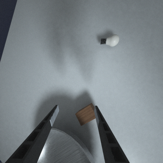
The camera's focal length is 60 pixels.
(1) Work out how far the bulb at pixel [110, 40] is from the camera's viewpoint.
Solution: 13.2 centimetres
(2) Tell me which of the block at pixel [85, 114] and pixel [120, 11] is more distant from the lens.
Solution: pixel [120, 11]
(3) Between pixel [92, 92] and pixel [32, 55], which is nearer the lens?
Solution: pixel [92, 92]
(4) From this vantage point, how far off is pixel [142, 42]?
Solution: 13.0 centimetres
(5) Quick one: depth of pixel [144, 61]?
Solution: 12.4 centimetres
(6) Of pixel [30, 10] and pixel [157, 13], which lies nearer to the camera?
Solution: pixel [157, 13]
